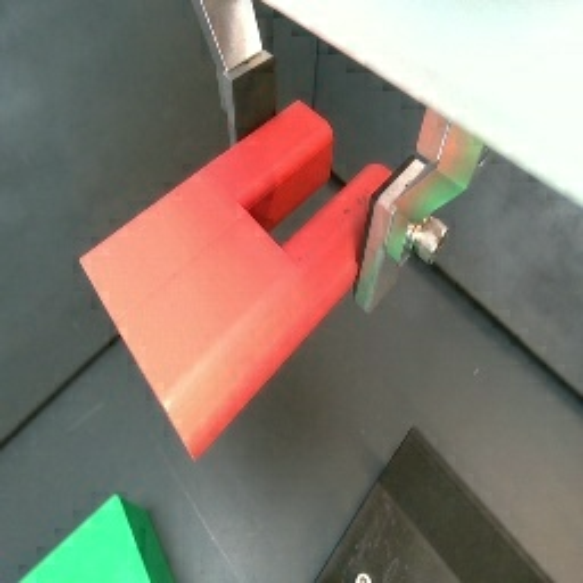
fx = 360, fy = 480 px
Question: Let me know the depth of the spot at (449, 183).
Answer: It's 0.104 m away.

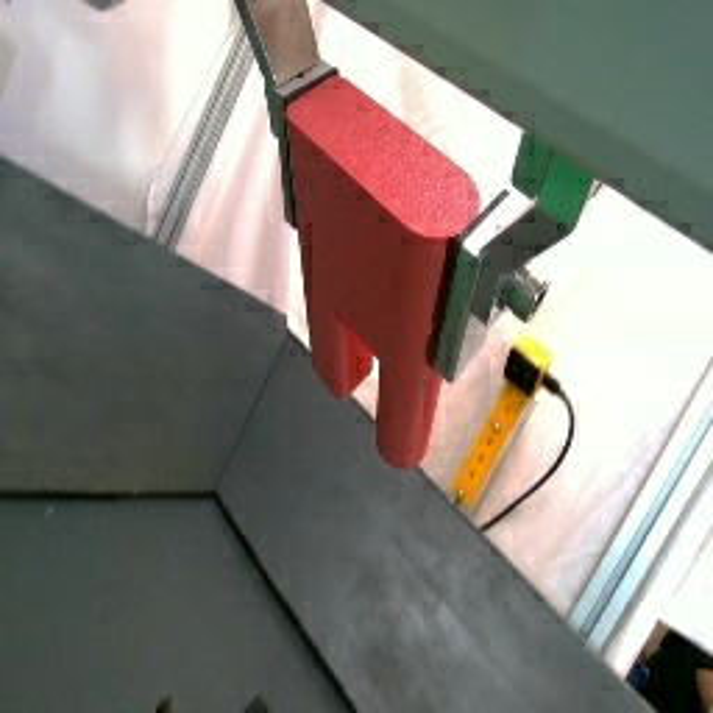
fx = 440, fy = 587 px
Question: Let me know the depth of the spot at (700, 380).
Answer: It's 0.494 m away.

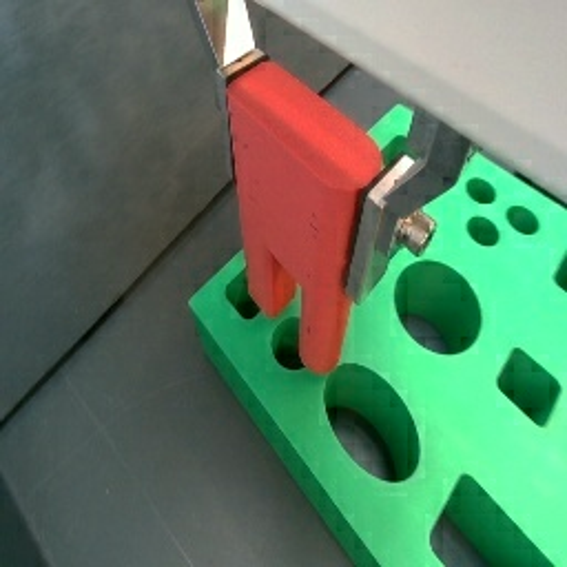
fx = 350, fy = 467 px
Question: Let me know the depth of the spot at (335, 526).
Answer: It's 0.185 m away.

